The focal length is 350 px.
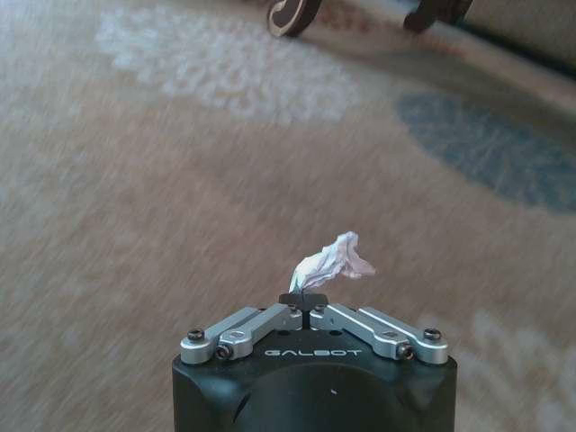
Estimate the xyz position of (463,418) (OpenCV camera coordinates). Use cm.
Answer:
(12.3, 13.6, 23.7)

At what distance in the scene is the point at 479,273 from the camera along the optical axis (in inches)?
14.02

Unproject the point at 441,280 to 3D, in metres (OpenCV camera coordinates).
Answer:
(0.151, 0.058, 0.333)

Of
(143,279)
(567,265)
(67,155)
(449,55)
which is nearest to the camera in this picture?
(143,279)

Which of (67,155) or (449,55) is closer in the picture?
(67,155)

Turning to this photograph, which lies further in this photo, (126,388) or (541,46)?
(541,46)

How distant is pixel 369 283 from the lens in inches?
12.05

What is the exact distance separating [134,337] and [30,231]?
0.12m

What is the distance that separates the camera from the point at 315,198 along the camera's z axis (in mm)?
375

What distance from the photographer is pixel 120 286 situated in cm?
24.2

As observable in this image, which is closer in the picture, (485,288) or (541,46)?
(485,288)

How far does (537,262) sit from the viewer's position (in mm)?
397

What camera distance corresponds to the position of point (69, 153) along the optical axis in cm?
32.4

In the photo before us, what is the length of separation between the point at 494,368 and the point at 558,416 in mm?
49

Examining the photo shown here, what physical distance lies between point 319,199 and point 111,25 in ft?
1.56

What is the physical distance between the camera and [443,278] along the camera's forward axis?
0.34 metres

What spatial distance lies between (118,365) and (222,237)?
0.417 ft

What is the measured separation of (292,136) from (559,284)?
34.9cm

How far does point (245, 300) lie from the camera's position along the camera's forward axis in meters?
0.26

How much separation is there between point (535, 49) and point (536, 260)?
1326 millimetres

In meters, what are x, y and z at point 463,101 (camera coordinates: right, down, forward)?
(0.390, -0.255, 0.753)

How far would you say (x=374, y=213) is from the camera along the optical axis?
1.253 feet

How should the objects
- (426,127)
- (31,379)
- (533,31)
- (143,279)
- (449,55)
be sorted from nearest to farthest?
1. (31,379)
2. (143,279)
3. (426,127)
4. (449,55)
5. (533,31)
